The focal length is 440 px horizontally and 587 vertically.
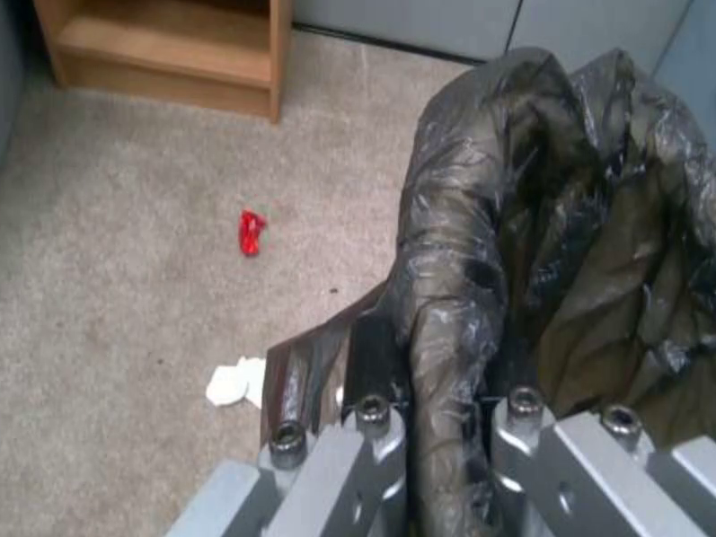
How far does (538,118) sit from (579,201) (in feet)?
0.10

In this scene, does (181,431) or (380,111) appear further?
(380,111)

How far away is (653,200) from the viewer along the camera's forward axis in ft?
0.52

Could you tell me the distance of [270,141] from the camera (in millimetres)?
913

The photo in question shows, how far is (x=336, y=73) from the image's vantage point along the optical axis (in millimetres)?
1090

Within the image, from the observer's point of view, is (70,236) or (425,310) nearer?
(425,310)

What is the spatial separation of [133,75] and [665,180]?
38.08 inches

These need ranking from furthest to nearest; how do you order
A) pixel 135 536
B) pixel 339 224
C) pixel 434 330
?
pixel 339 224 → pixel 135 536 → pixel 434 330

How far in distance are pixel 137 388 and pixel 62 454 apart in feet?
0.32

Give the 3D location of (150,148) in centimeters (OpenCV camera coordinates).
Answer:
(-38.1, -16.6, 85.0)

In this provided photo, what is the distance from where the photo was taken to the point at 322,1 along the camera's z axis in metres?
1.15

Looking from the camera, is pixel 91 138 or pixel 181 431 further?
pixel 91 138

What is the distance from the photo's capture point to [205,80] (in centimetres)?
92.2

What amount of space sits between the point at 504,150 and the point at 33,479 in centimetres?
59.8

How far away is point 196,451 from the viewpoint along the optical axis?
55.6 cm

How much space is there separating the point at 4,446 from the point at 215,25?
0.72 m

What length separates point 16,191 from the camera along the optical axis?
73.3cm

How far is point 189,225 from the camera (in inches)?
29.81

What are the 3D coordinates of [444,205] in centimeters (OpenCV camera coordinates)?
(2.7, -1.5, 13.6)

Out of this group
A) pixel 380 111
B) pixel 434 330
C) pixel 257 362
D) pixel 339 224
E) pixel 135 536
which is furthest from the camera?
pixel 380 111

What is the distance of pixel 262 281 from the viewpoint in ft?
2.35

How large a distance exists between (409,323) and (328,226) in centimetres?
68.9

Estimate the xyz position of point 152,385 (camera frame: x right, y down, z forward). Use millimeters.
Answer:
(-270, 117, 599)
